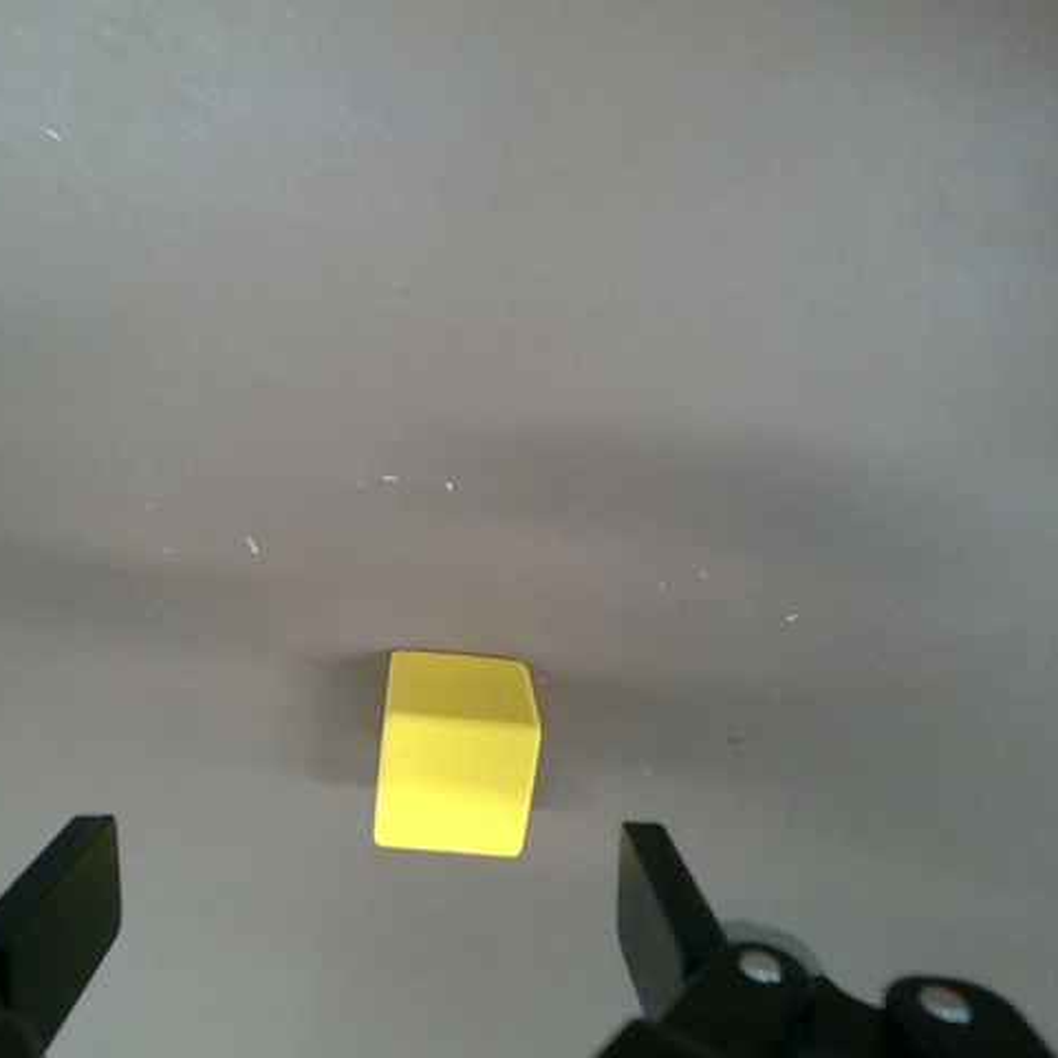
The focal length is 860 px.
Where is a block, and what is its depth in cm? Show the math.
Position in the image: (461, 752)
Endpoints: (451, 851), (467, 656)
Apparent span = √((467 − 451)² + (851 − 656)²) = 196 px
Real span ≈ 6.6 cm
Depth = focal length × real span / apparent span = 860 × 6.6 / 196 = 29.0 cm
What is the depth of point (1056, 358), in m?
0.274
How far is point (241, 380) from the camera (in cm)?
28.1
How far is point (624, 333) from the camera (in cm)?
27.4
